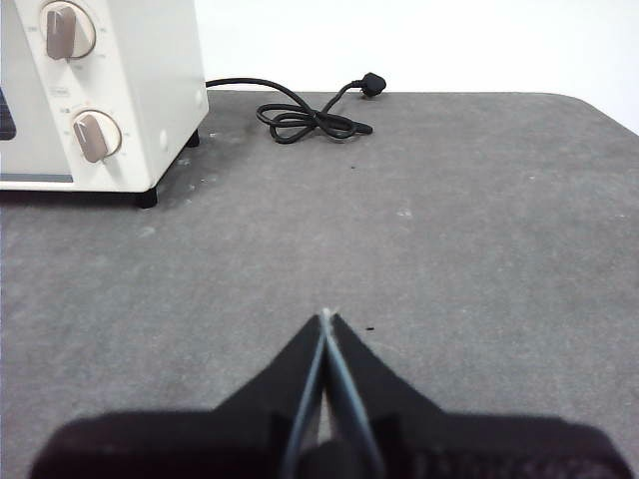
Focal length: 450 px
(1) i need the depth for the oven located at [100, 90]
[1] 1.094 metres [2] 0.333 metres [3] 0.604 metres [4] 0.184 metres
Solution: [2]
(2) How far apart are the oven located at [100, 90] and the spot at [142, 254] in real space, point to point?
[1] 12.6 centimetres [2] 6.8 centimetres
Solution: [1]
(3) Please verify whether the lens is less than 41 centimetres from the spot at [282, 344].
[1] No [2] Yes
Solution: [2]
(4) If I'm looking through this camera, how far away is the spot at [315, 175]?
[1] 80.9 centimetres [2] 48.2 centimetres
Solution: [2]
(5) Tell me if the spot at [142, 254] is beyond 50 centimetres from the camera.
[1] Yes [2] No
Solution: [2]
